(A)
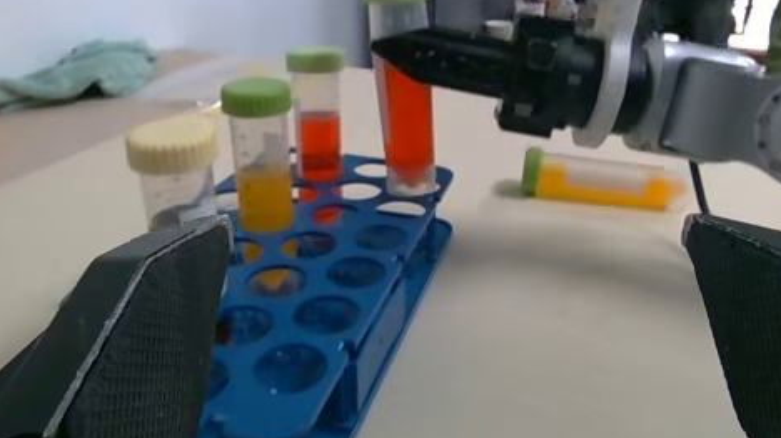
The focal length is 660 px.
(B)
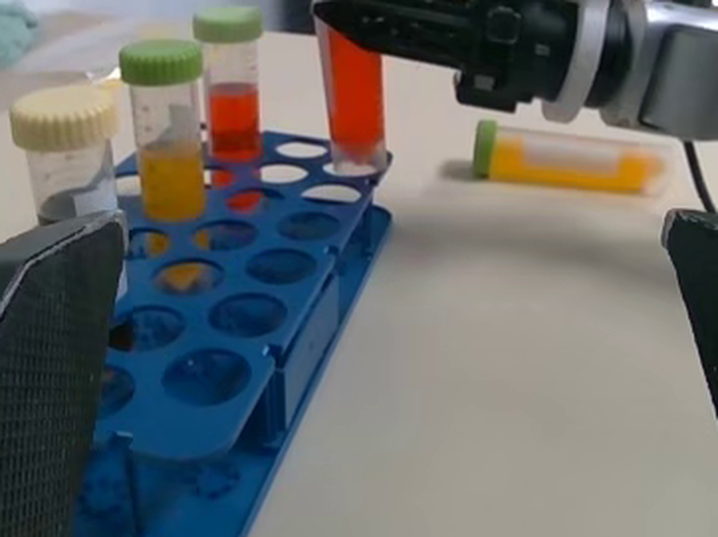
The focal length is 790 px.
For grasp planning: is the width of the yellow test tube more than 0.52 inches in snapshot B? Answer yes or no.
Yes
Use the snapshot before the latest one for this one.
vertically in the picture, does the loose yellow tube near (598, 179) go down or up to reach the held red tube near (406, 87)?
Up
